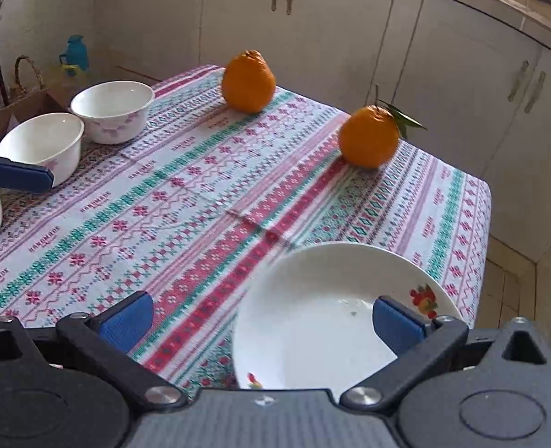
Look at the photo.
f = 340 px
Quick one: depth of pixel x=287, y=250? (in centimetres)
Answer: 32.6 cm
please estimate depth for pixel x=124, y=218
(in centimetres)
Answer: 32.3 cm
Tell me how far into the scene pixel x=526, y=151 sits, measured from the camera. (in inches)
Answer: 33.0 in
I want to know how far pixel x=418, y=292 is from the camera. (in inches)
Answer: 10.7 in
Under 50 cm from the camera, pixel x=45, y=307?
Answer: yes
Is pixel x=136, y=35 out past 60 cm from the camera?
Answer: yes
